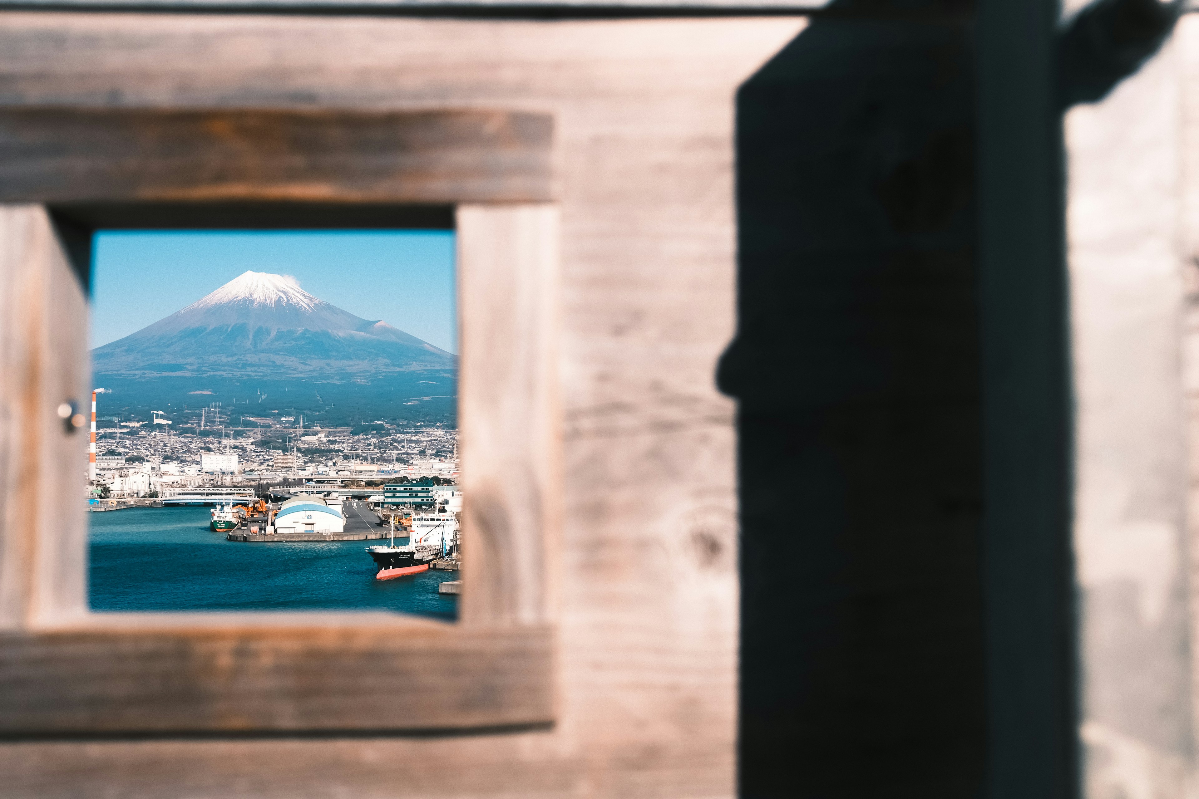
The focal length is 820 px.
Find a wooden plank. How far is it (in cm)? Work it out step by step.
Position in the image: (509, 407)
Opposite edges: (509, 206), (509, 620)
Apparent size = 620 - 206 = 414 px
True size ≈ 27.0 cm
Depth = focal length * true size / apparent size = 820 * 27.0 / 414 = 53.5 cm
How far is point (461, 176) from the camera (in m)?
0.533
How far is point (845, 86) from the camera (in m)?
0.536
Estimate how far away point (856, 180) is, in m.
0.536
